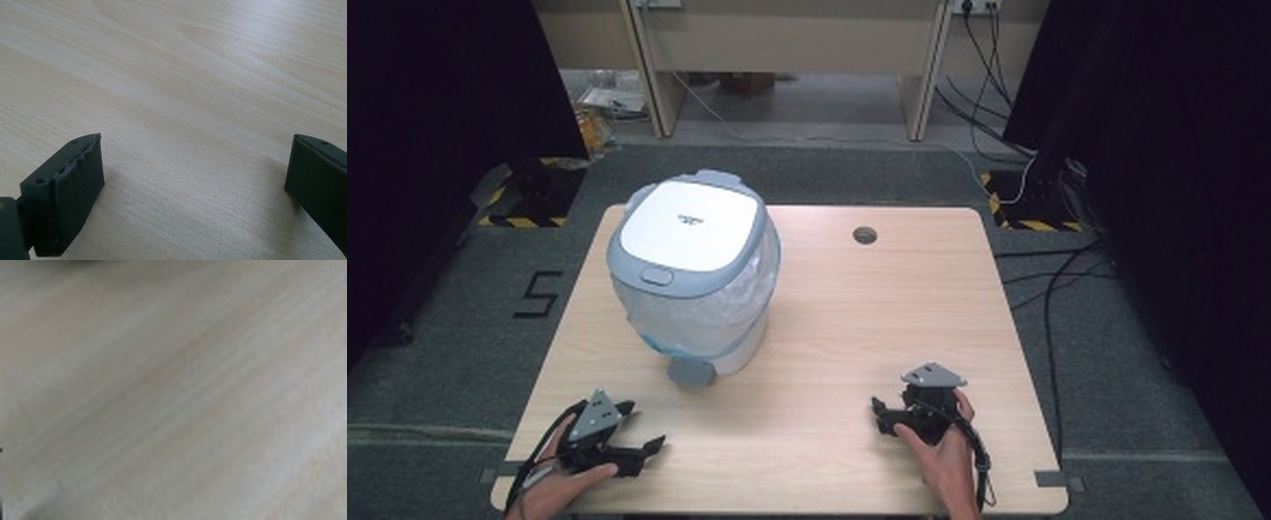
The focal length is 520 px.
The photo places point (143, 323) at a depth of 14.2cm.
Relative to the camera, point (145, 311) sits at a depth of 14.4cm.
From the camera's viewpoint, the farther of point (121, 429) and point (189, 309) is point (189, 309).
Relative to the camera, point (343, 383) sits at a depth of 13.2cm.
